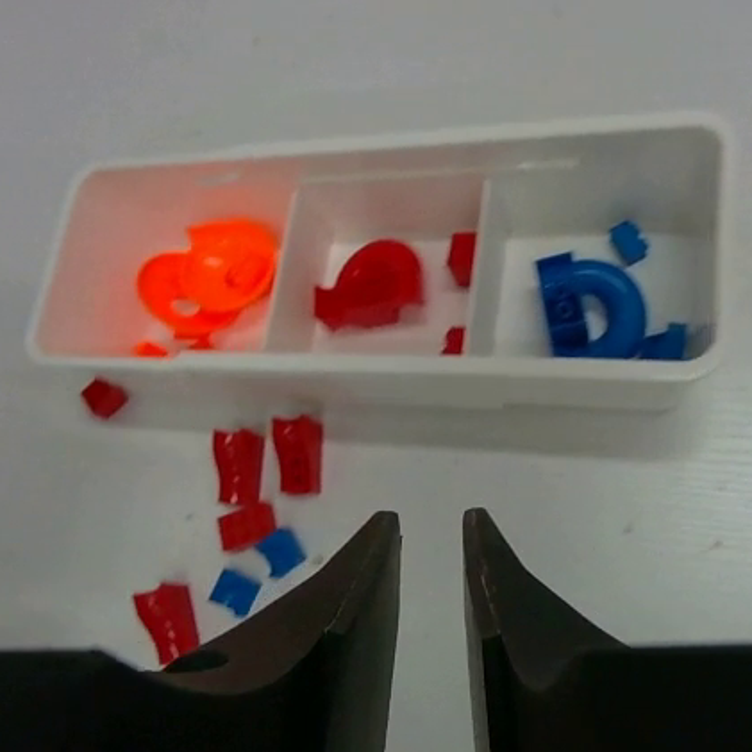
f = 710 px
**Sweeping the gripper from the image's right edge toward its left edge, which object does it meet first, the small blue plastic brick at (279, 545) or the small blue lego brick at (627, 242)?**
The small blue lego brick.

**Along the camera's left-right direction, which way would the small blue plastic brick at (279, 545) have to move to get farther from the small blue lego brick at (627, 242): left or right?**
Left.

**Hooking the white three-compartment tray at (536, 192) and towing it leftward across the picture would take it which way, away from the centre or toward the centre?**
Toward the centre.

